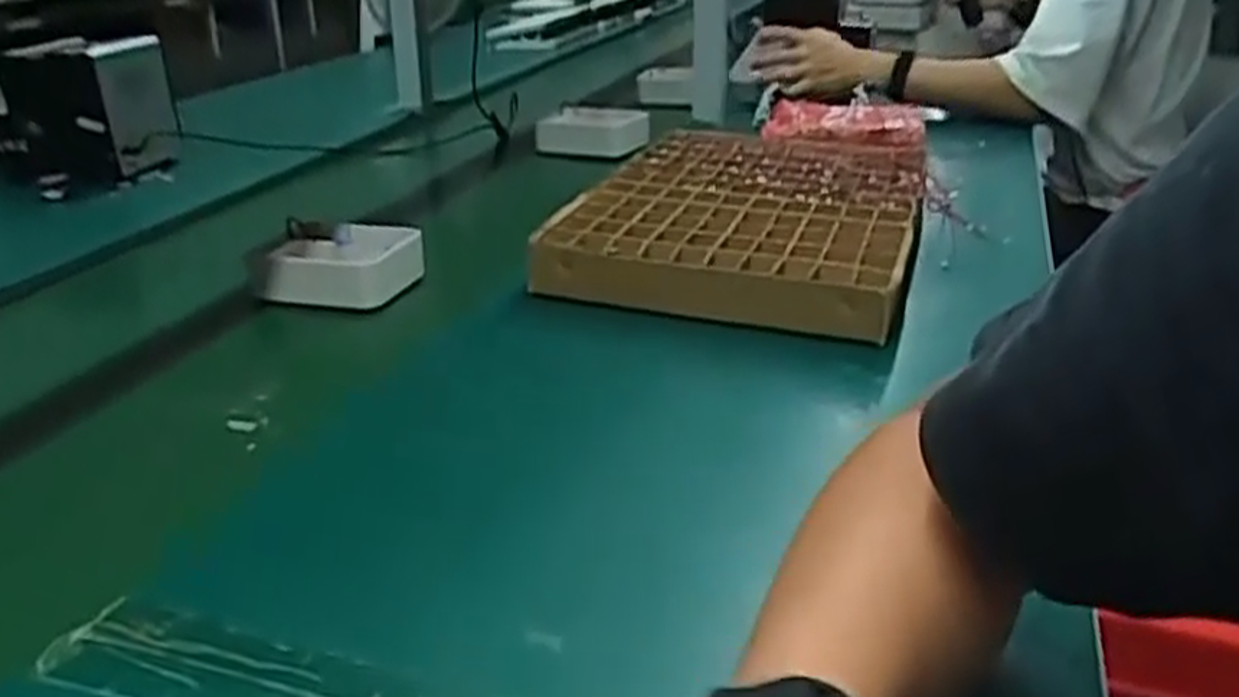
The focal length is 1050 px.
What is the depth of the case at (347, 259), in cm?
90.9
